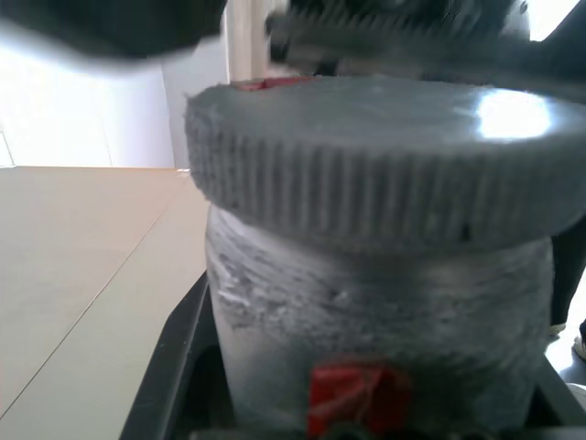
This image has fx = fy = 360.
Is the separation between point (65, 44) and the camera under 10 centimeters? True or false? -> true
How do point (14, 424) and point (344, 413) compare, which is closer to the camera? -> point (344, 413)
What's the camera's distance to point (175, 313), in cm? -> 7.2 centimeters
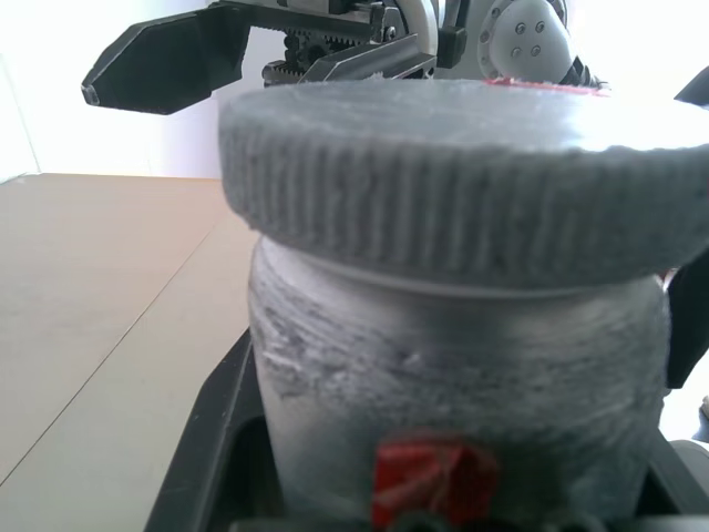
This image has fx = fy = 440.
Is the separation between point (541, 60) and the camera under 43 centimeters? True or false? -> true
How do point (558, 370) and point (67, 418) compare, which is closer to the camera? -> point (558, 370)
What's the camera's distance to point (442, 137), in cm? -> 5.0 centimeters
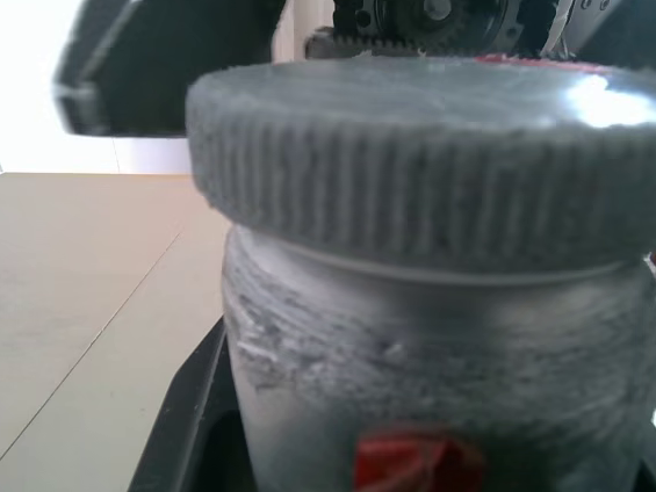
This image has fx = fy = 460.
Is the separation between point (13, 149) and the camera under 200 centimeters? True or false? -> true
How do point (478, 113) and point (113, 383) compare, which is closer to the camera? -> point (478, 113)
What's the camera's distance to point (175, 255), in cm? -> 49.6 centimeters
